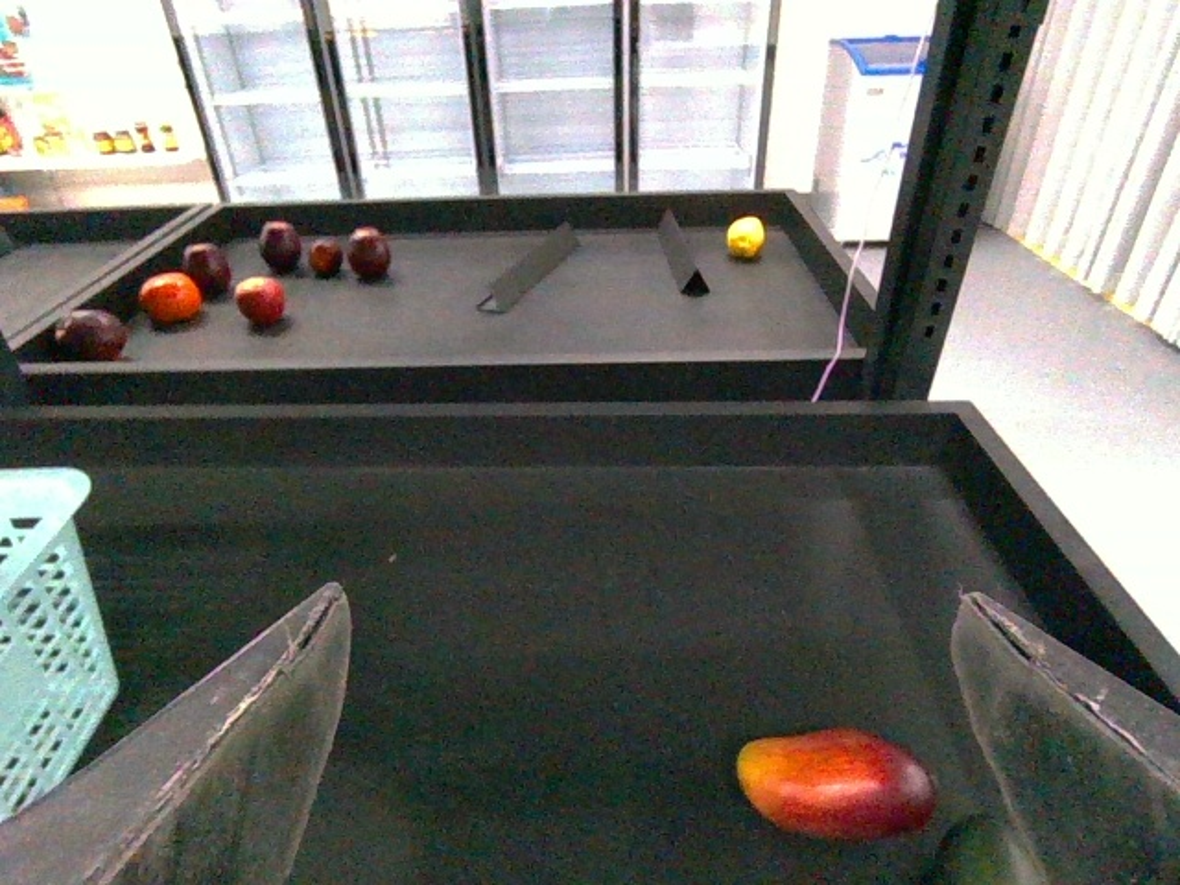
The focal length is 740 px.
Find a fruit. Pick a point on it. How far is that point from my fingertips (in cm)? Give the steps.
Where the fingertips would meet: at (647, 616), depth: about 10.0 cm
Fruit: at (837, 782), depth: about 46.1 cm
Forward = object depth - fingertip depth = 46.1 - 10.0 = 36.1 cm
Right of the fingertips: about 14.9 cm
Down from the fingertips: about 18.7 cm
Total distance = sqrt(forward^2 + right^2 + down^2) = sqrt(36.1^2 + 14.9^2 + 18.7^2) = 43.3 cm
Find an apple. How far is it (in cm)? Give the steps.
Position in the image: (260, 295)
Edge pixels: (235, 301), (284, 301)
Size in pixels = 284 - 235 = 49 px
Real size: about 7.4 cm
Depth = focal length * real size / size in pixels = 740 * 7.4 / 49 = 111.8 cm
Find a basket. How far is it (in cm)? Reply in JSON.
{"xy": [59, 683], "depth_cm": 49.9}
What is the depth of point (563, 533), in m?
0.742
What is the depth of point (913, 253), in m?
0.769
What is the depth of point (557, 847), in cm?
47.4
